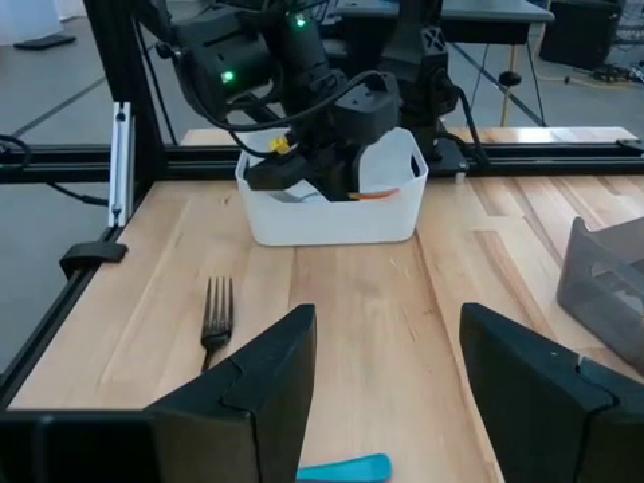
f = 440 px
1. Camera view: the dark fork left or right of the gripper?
left
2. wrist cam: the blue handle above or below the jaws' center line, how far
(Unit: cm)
down by 17.4
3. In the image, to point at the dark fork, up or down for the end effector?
down
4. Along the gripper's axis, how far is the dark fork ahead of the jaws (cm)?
22.8
